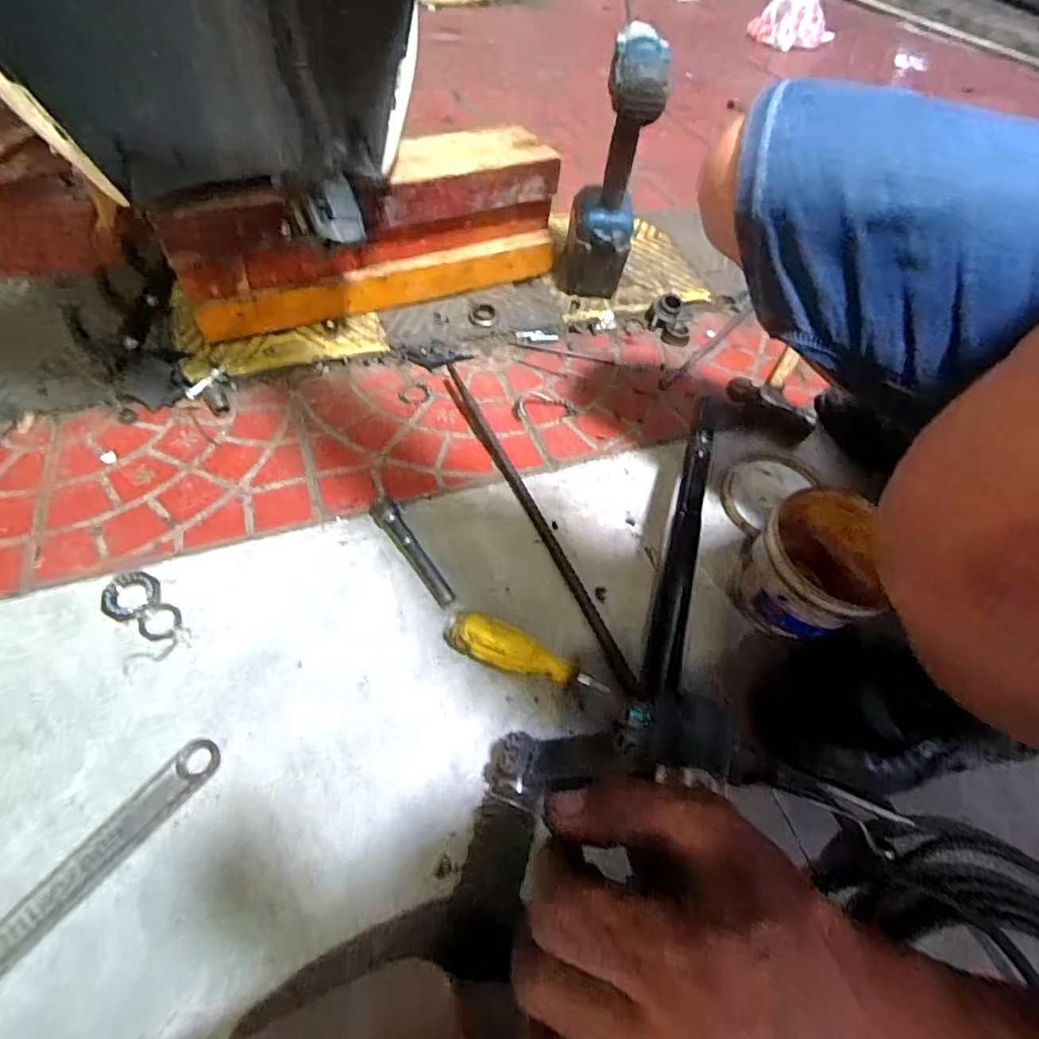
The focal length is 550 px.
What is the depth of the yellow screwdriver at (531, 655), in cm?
48.1
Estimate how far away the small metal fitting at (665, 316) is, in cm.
78.1
